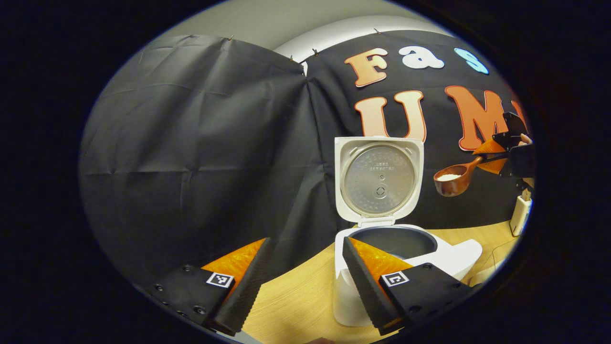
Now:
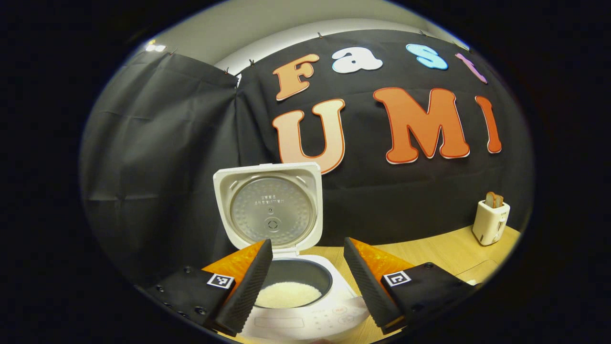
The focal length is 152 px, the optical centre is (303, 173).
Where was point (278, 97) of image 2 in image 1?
[357, 84]
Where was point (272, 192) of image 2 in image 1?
[386, 160]
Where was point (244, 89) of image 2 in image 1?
[315, 75]
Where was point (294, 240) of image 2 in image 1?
[393, 208]
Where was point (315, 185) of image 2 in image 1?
[418, 157]
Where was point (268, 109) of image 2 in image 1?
[347, 94]
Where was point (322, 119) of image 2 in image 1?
[405, 106]
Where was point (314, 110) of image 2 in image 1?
[396, 97]
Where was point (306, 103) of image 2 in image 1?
[385, 91]
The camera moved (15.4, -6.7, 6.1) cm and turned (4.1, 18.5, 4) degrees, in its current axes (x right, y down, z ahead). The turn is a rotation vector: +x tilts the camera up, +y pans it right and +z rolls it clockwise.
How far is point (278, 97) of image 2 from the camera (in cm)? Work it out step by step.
In image 1: (357, 84)
Lens distortion: too large to triangulate
Depth ≈ 70.7 cm
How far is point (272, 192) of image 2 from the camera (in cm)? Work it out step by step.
In image 1: (386, 160)
Lens distortion: too large to triangulate
Depth ≈ 32.9 cm
